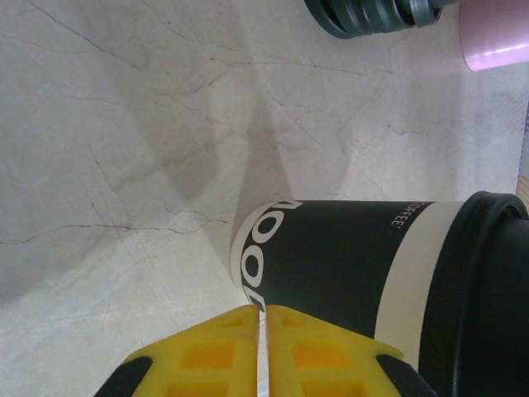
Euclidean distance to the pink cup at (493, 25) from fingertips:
392 mm
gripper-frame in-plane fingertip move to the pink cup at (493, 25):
right 236 mm and up 88 mm
